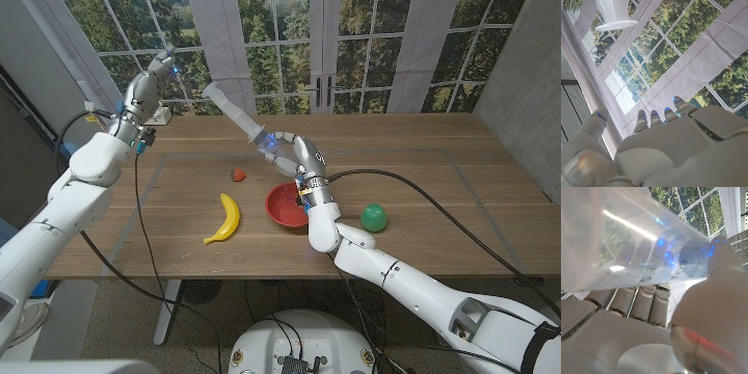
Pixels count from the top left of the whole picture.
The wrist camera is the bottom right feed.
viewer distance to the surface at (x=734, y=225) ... 84 centimeters.
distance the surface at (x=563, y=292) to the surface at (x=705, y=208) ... 77 centimeters.
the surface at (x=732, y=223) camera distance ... 83 centimeters.
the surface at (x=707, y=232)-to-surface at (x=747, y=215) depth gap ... 87 centimeters.
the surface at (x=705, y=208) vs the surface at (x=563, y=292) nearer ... The surface at (x=563, y=292).
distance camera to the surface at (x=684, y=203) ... 65 centimeters.
